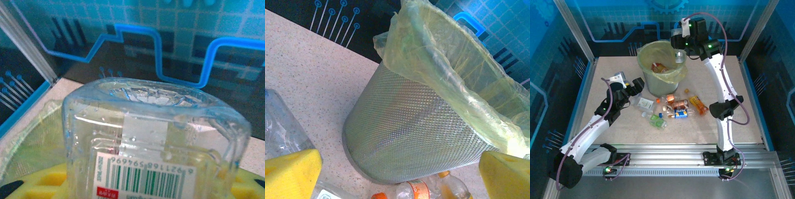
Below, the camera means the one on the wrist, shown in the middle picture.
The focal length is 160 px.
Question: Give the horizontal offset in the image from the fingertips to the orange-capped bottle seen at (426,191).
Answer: 0.055 m to the right

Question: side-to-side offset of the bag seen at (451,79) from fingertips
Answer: 0.044 m to the right

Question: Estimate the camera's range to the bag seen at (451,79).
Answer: 0.140 m

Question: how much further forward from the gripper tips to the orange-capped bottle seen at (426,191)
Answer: 0.138 m

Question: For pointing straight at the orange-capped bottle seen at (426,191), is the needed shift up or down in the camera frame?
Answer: down

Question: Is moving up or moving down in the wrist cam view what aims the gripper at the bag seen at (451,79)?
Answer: up

